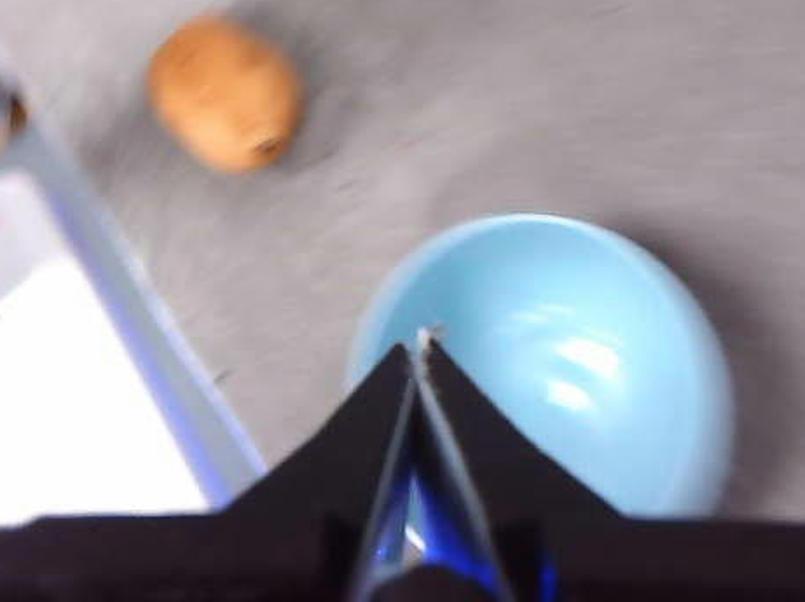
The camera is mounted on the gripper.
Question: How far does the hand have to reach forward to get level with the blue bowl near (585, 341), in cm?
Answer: around 15.7 cm

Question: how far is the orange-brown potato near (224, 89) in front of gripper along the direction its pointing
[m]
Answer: around 0.247 m

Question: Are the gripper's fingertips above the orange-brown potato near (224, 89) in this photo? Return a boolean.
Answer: false

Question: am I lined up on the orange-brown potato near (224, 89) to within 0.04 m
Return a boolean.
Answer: false

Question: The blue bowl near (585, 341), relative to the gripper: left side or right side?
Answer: right

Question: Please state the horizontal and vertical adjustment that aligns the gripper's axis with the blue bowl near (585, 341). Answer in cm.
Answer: right: 6.5 cm and down: 9.0 cm

